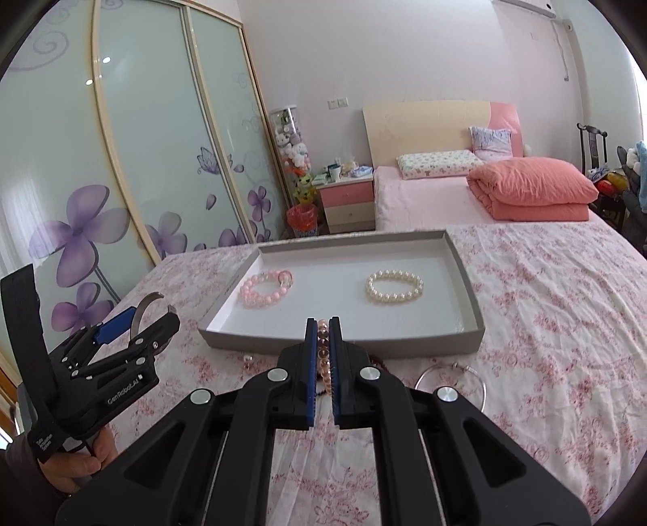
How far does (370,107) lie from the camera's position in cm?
178.5

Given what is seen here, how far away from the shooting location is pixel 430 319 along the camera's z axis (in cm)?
25.7

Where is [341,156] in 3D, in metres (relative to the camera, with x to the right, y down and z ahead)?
(0.171, -0.962, 2.118)

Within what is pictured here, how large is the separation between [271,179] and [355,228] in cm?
86.0

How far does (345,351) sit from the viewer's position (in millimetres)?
86

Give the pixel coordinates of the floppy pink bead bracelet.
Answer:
(324, 352)

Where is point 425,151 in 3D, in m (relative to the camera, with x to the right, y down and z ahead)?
(0.877, -0.949, 1.857)

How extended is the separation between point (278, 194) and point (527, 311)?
2233 millimetres

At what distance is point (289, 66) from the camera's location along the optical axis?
5.642 feet

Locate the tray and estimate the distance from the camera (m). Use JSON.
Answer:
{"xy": [364, 321], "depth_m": 0.280}

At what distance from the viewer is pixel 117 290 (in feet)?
2.335

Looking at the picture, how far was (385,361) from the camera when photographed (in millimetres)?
227

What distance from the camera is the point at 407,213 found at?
3.938ft

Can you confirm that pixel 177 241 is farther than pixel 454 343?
Yes

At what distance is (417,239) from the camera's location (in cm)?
36.9

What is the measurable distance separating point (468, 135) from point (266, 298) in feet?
7.239

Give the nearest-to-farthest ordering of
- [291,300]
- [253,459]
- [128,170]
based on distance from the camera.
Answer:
[253,459] < [291,300] < [128,170]

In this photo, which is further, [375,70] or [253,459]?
[375,70]

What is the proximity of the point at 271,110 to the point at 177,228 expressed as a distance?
153.7 cm
